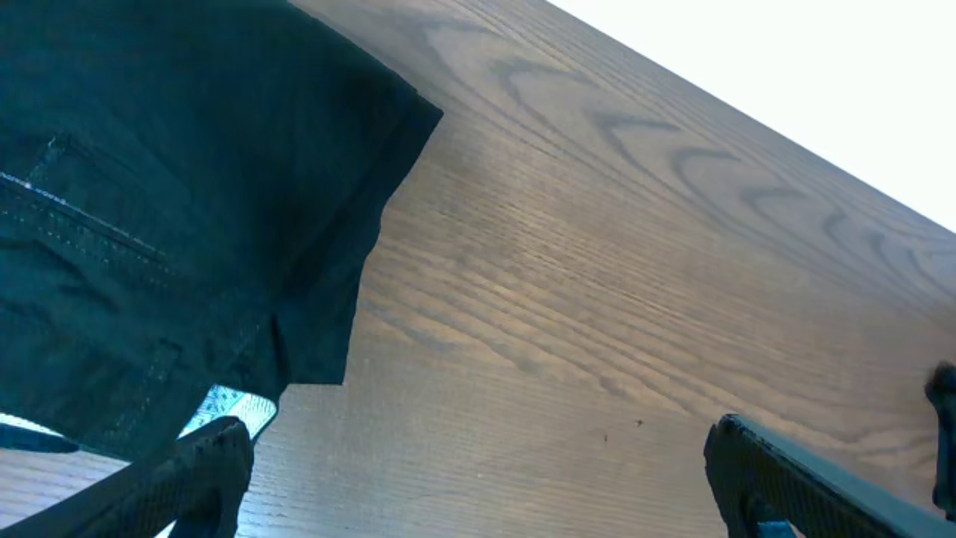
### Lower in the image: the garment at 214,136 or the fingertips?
The fingertips are lower in the image.

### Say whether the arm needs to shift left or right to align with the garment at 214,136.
Pretty sure it's left.

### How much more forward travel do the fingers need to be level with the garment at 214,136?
Around 193 mm to go.

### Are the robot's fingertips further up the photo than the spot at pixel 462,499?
Yes.

